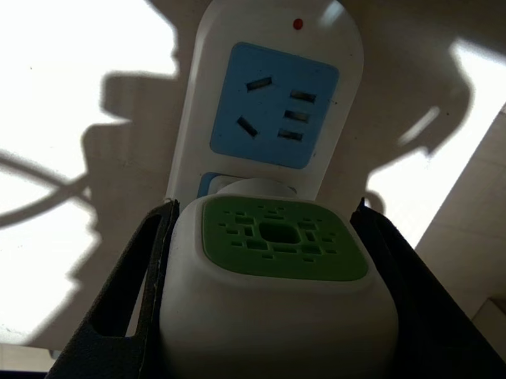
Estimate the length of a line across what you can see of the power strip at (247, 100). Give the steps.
True size ≈ 4.9 cm
Edge pixels: (187, 89), (345, 119)
Size in pixels = sqrt((345 - 187)^2 + (119 - 89)^2) = 161 px
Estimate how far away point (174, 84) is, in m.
0.152
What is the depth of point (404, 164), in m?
0.175
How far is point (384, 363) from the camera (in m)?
0.076
